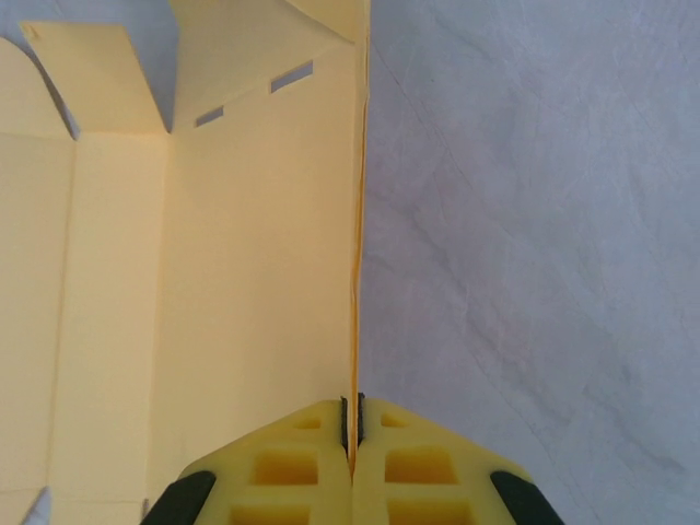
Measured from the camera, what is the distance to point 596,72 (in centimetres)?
27.6

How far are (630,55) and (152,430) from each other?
361 millimetres

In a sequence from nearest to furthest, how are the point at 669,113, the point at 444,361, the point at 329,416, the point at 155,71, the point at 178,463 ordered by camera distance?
the point at 329,416, the point at 178,463, the point at 155,71, the point at 444,361, the point at 669,113

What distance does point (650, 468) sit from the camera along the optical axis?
26.2cm

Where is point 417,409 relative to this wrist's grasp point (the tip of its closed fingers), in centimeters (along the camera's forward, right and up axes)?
(12.4, 3.5, -3.9)

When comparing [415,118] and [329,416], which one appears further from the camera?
[415,118]

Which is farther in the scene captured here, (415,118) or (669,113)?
(669,113)

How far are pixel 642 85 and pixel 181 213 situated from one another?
0.31 meters

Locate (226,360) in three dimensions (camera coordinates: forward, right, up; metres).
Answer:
(0.153, -0.042, -0.034)

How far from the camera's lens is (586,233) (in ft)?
0.86

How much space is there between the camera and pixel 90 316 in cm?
17.4

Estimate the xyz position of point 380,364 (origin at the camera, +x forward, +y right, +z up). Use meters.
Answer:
(0.213, 0.017, -0.050)

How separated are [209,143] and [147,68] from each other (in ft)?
0.18

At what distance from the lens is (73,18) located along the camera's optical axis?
0.18 meters

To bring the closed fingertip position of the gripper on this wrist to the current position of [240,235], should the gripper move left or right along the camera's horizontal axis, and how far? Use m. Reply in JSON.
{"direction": "left", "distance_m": 0.039}

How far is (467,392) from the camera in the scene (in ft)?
0.74

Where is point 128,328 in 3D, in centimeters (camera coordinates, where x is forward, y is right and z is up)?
(17.7, -9.0, -2.7)

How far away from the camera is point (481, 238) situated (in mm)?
238

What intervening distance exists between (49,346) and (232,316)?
0.263 feet

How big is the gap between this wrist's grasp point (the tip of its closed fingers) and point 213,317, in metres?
0.09

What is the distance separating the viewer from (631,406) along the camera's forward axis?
0.858 ft

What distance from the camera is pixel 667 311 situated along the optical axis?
278 mm

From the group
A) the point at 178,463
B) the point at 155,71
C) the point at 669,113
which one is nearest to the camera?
the point at 178,463

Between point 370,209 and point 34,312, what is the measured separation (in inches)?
5.99

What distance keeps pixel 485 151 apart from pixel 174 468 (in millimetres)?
219

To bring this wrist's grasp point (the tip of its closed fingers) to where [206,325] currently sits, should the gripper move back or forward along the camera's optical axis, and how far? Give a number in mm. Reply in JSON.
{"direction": "forward", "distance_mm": 70}

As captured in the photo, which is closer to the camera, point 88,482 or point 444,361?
point 88,482
